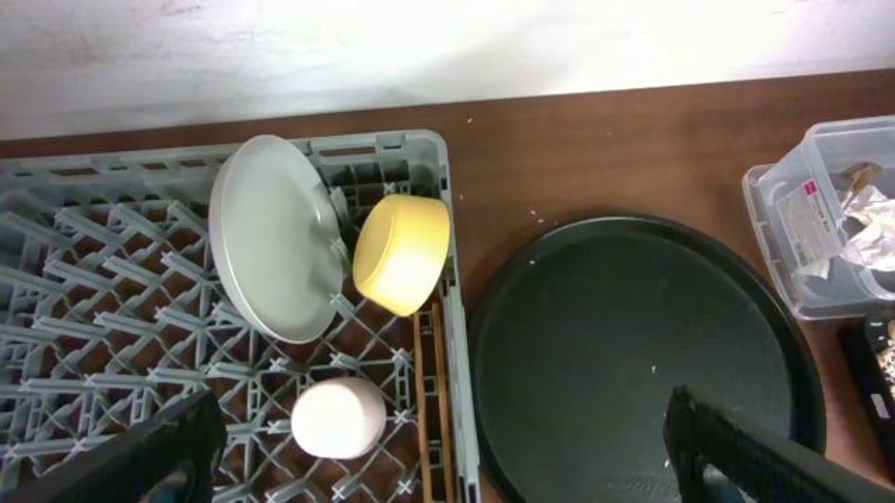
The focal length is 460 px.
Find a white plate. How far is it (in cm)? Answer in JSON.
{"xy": [266, 239], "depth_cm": 40.6}
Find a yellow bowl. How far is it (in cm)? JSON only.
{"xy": [403, 252], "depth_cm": 39.1}
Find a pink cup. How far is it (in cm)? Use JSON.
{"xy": [339, 418], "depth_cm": 35.9}
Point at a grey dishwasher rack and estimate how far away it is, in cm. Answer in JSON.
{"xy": [84, 239], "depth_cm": 51.5}
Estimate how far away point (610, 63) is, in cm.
55.5
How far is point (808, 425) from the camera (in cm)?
45.2
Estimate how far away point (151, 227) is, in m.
0.509
